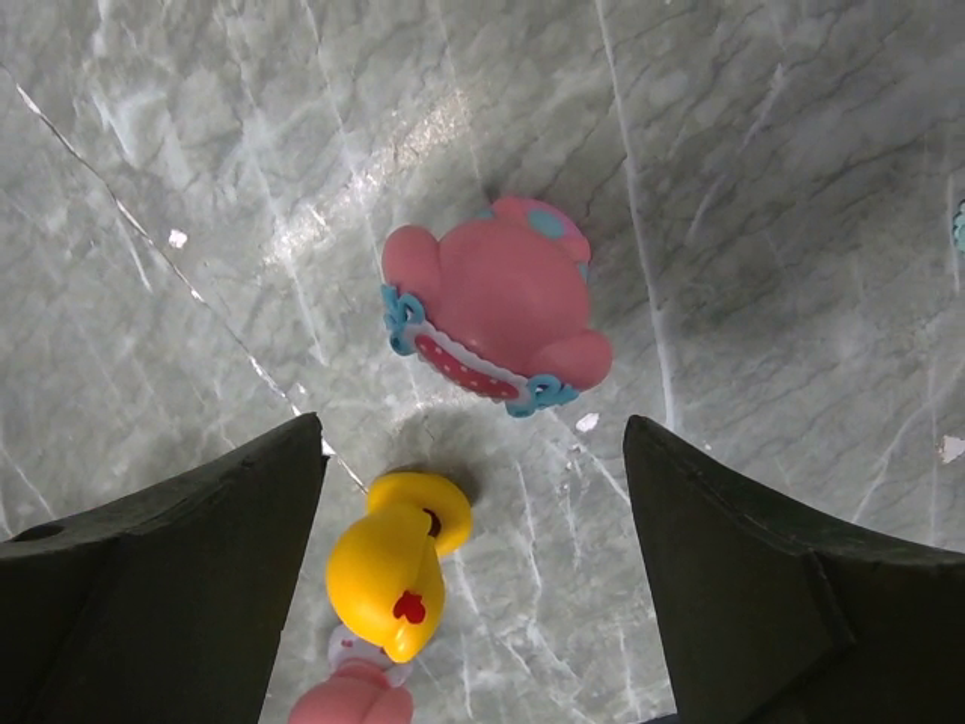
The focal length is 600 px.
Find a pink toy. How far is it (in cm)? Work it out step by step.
Position in the image: (487, 300)
Edges: (470, 220), (523, 417)
Span in pixels = √((523 − 470)² + (417 − 220)²) = 204 px
Physical span ≈ 4.5 cm
Distance from the camera = focal length × physical span ÷ span in pixels = 600 × 4.5 ÷ 204 = 13.2 cm
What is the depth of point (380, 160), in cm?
16.6
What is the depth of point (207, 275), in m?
0.191
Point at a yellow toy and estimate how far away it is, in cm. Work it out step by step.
Position in the image: (383, 576)
Edges: (360, 637), (440, 477)
Span in pixels = √((440 − 360)² + (637 − 477)²) = 179 px
Physical span ≈ 5.4 cm
Distance from the camera = focal length × physical span ÷ span in pixels = 600 × 5.4 ÷ 179 = 18.1 cm
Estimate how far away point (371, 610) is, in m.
0.165
